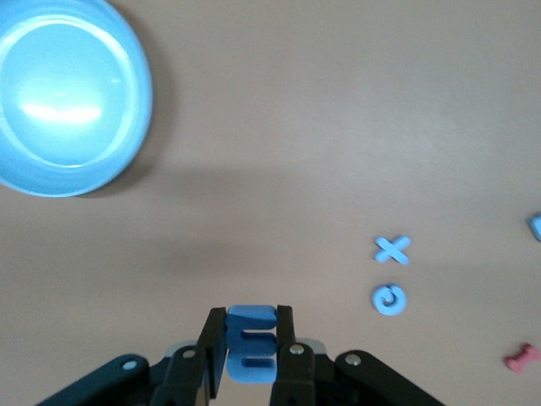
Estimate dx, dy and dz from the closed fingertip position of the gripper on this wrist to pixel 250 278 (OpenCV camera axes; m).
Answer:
(-0.012, 0.019, 0.182)

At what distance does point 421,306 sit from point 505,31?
0.914 ft

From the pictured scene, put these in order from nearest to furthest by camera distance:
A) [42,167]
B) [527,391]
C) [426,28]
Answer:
[426,28], [42,167], [527,391]

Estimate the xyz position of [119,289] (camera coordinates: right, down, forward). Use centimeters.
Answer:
(-16.6, 9.3, 35.3)

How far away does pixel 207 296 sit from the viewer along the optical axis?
0.350 metres

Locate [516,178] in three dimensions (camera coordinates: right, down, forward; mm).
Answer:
(242, -25, 321)

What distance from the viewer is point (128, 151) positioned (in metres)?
0.308

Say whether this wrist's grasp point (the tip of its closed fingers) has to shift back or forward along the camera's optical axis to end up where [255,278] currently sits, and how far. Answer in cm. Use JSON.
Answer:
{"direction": "forward", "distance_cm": 18.1}

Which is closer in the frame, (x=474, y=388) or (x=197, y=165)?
(x=197, y=165)

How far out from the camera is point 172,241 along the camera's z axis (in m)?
0.343

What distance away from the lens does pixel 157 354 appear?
362mm

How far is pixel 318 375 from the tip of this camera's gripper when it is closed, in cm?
6.2

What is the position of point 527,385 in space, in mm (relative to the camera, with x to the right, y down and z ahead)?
(275, 195, 350)

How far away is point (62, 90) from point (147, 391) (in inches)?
12.79

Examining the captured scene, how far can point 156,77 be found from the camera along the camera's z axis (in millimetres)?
321

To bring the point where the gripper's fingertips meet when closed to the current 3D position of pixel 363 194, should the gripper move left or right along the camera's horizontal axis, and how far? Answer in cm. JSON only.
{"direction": "right", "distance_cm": 10.3}

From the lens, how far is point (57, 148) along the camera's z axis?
329 mm

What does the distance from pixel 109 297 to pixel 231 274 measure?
5.41 inches

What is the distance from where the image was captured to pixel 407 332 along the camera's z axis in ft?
1.139

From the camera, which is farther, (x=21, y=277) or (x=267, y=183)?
(x=21, y=277)

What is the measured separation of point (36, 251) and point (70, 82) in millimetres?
183

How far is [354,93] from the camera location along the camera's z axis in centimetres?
31.6

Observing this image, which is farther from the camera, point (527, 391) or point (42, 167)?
point (527, 391)

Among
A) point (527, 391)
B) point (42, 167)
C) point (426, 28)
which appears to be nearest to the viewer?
point (426, 28)

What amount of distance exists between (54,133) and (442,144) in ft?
1.271

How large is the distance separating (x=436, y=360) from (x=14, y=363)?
0.471m

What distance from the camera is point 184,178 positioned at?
1.095 ft
